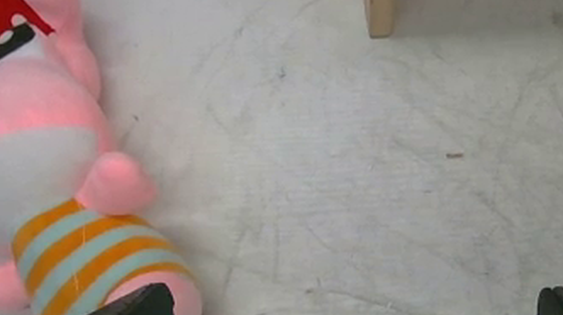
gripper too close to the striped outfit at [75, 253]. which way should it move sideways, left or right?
right
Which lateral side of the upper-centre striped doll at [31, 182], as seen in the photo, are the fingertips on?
right
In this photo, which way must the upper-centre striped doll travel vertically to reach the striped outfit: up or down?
down
